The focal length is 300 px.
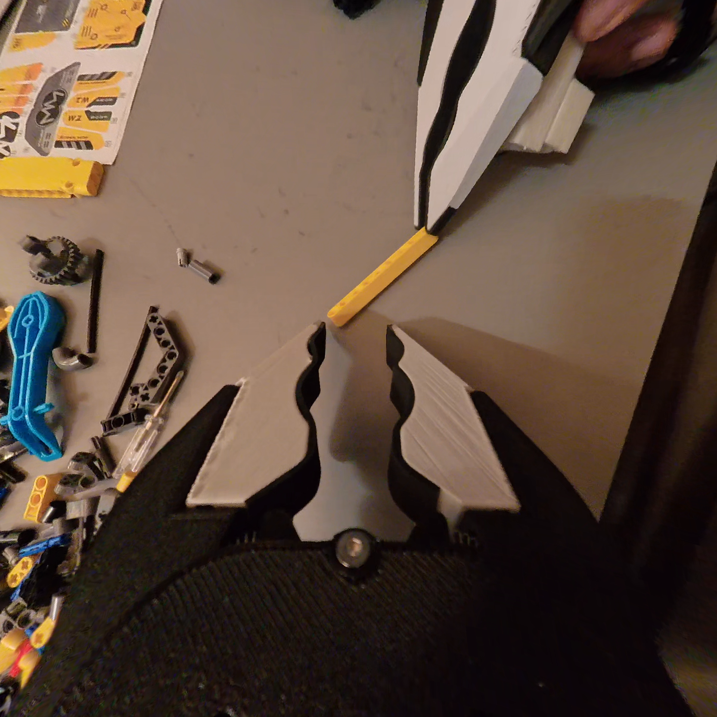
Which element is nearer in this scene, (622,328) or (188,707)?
(188,707)

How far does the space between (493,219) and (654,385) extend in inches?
4.35

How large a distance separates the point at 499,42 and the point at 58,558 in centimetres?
29.3

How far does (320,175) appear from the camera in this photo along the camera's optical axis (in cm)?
17.9

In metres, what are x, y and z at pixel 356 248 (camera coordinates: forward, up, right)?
(0.167, 0.061, -0.001)

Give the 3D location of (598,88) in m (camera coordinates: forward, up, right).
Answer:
(0.168, 0.151, 0.134)

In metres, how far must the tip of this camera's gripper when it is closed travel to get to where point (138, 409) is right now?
0.123

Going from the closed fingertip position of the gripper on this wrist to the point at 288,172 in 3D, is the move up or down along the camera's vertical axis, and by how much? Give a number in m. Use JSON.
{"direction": "up", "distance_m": 0.098}

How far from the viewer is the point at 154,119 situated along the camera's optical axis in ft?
0.665

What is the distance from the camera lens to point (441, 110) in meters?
0.135

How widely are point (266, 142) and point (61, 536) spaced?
0.245m

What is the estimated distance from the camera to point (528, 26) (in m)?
0.098

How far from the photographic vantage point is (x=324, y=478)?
14.6 centimetres

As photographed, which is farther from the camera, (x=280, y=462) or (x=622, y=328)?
(x=622, y=328)

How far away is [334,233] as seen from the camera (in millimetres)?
171

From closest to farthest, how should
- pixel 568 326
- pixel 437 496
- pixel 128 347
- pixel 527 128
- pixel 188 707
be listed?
1. pixel 188 707
2. pixel 437 496
3. pixel 527 128
4. pixel 568 326
5. pixel 128 347

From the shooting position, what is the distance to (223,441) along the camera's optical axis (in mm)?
76

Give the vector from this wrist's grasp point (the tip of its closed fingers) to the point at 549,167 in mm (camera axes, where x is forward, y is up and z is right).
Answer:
(10, 89, 103)

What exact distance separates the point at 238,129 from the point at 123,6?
0.159 meters

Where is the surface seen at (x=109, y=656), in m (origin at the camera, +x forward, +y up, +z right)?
(0.041, -0.040, -0.034)

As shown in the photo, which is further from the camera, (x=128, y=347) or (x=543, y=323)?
(x=128, y=347)

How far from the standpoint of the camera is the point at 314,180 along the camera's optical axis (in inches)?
7.06

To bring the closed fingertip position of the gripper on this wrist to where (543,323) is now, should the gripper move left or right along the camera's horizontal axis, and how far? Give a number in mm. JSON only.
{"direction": "right", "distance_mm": 91}

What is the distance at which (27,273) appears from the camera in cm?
19.1

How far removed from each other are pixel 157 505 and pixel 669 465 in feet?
0.595

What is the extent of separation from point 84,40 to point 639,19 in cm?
35.1

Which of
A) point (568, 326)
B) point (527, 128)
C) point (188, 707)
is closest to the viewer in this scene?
point (188, 707)
